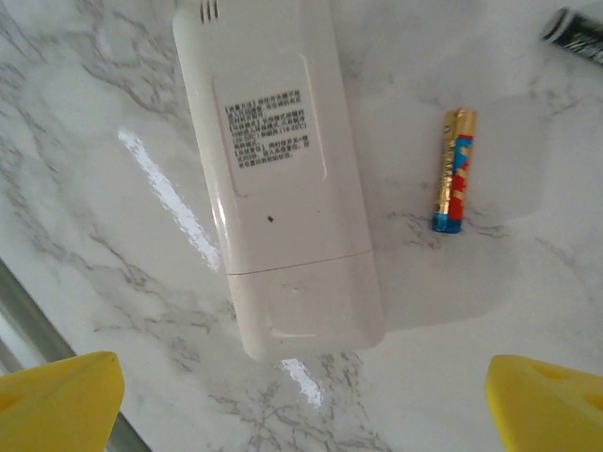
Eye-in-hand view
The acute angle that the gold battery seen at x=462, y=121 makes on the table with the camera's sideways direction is 79°.
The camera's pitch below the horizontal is 81°.
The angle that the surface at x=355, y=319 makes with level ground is 19°.
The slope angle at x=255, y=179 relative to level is 1°.
